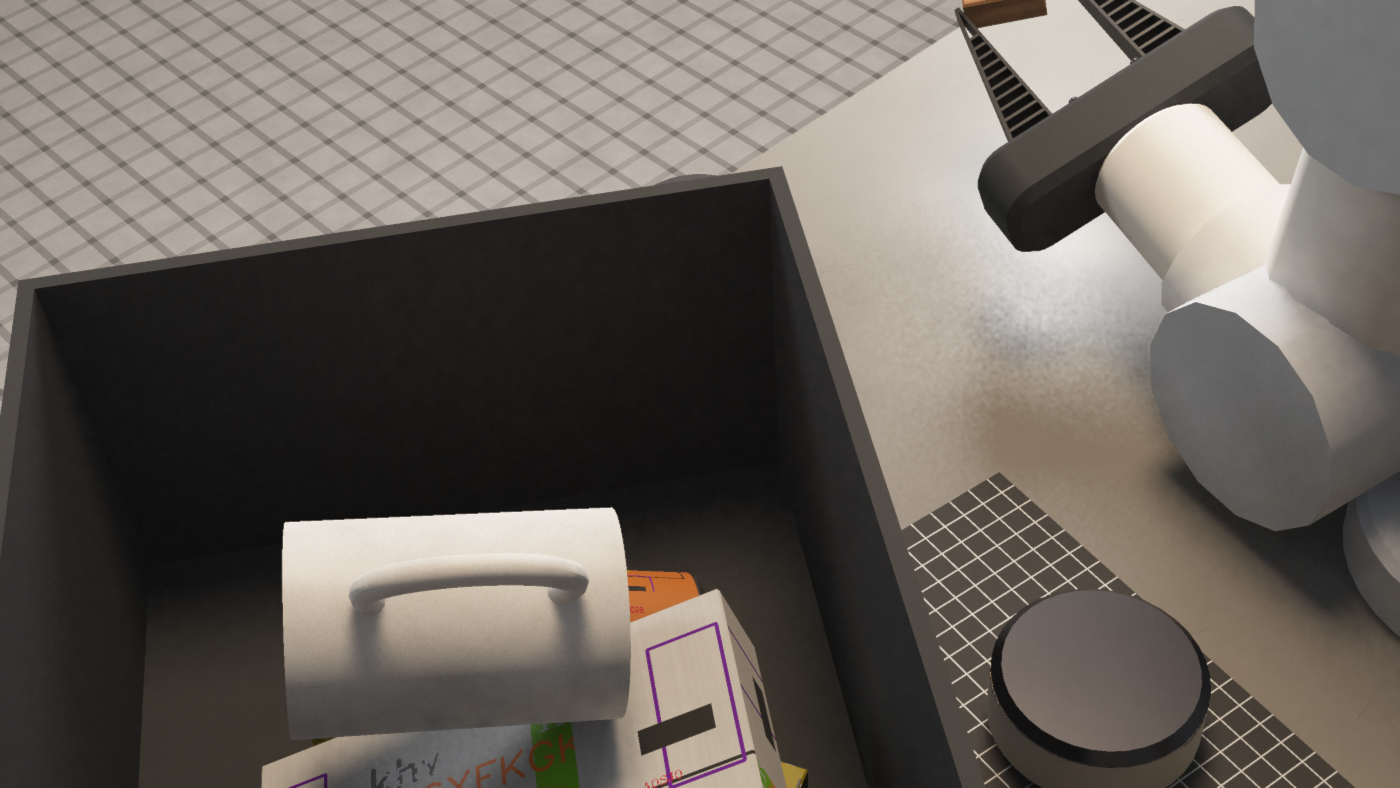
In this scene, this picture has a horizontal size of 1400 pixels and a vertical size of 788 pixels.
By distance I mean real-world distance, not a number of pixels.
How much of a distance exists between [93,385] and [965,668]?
14.77 inches

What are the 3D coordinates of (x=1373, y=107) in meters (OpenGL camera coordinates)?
(0.243, 0.103, -0.664)

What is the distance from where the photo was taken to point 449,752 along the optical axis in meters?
0.672

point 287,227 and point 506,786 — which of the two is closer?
point 506,786

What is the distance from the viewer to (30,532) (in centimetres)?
64.9

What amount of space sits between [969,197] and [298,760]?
47.4 cm

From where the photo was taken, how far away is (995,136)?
1013 mm

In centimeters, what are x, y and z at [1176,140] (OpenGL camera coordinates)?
(21.3, 11.3, -82.2)

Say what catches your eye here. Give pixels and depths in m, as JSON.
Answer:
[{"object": "mug", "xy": [454, 637], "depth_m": 0.596}]

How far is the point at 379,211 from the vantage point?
2.342 meters

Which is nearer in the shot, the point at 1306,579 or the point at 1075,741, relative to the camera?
the point at 1075,741

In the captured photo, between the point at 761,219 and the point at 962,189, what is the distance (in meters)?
0.270

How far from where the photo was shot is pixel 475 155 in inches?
95.00

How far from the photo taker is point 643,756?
637 mm

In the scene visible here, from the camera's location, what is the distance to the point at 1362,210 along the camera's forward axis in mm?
702

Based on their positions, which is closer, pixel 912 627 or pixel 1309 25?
pixel 912 627

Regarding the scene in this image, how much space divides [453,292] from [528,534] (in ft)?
0.521

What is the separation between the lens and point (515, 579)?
0.570 metres
